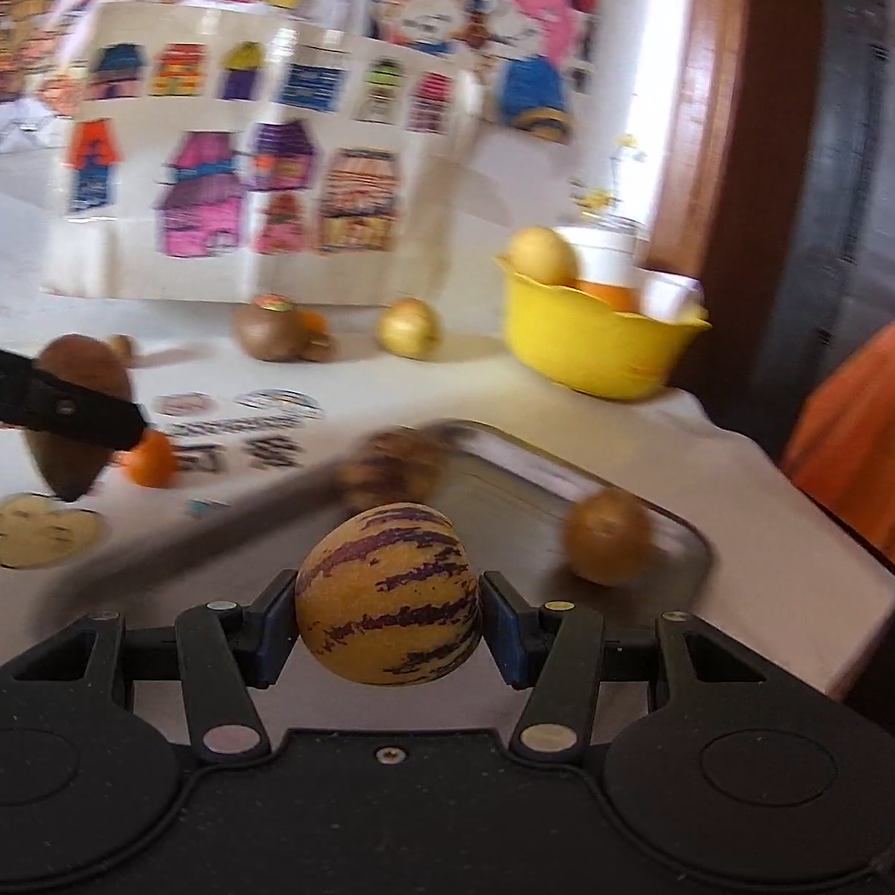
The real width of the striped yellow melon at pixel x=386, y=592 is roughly 4.2 centimeters.
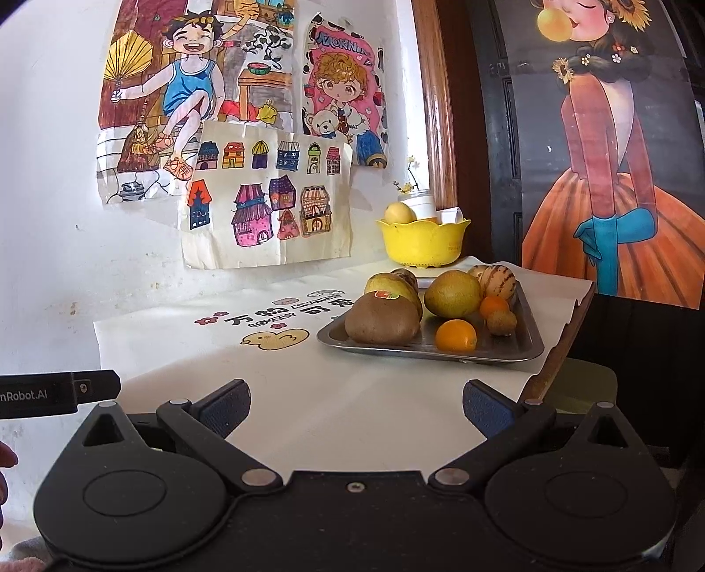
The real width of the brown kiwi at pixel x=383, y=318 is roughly 4.7 centimeters.
